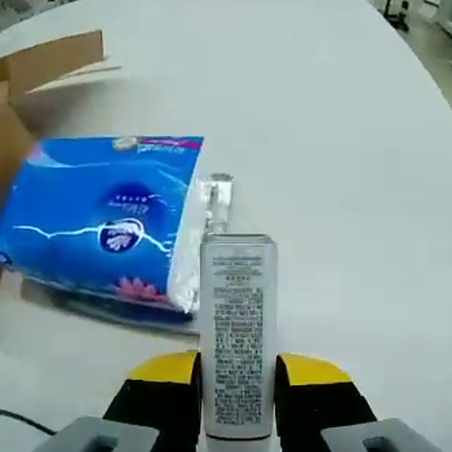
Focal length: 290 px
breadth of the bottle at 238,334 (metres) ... 0.027
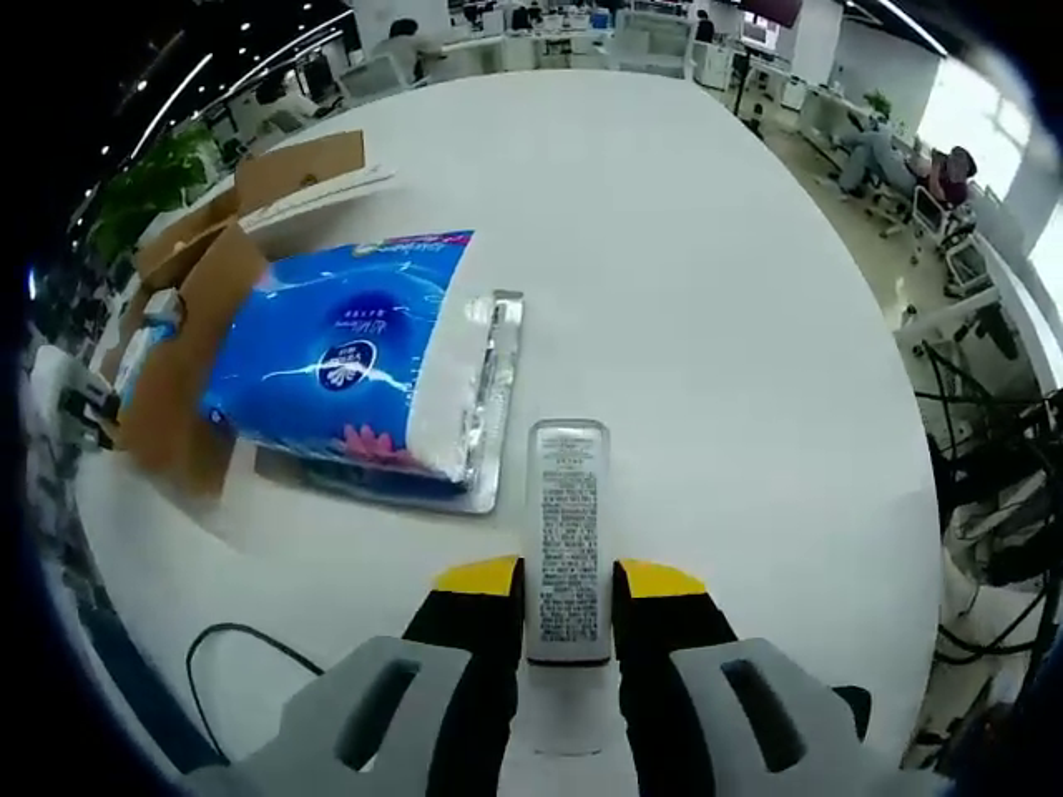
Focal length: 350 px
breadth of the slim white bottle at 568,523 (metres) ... 0.026
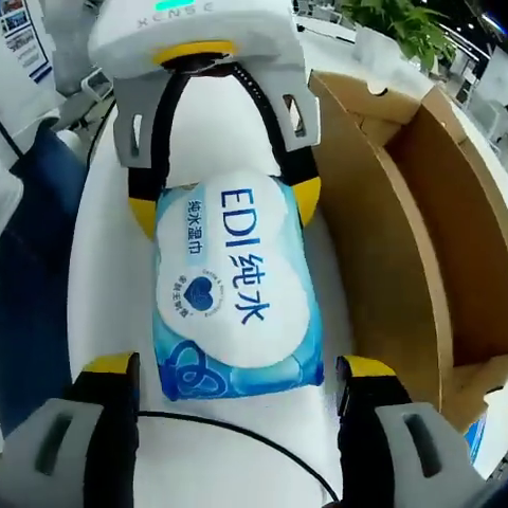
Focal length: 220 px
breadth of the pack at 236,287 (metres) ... 0.079
